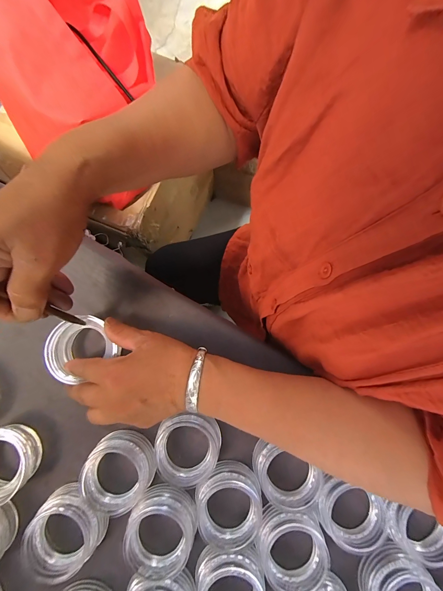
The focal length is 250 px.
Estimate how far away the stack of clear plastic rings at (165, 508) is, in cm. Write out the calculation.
Edges: (161, 484), (160, 579)
Physical size ~ 9.2 cm
Size in the image = sqrt((161 - 160)**2 + (579 - 484)**2) = 95 px
Distance from the camera = focal length * physical size / size in the image = 250 * 9.2 / 95 = 24.2 cm
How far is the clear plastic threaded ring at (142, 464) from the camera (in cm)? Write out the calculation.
Edges: (144, 436), (92, 507)
Physical size ~ 8.8 cm
Size in the image = sqrt((144 - 92)**2 + (507 - 436)**2) = 88 px
Distance from the camera = focal length * physical size / size in the image = 250 * 8.8 / 88 = 25.0 cm
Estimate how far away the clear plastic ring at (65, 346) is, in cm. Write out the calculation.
Edges: (44, 363), (104, 322)
Physical size ~ 7.5 cm
Size in the image = sqrt((104 - 44)**2 + (363 - 322)**2) = 73 px
Distance from the camera = focal length * physical size / size in the image = 250 * 7.5 / 73 = 25.7 cm
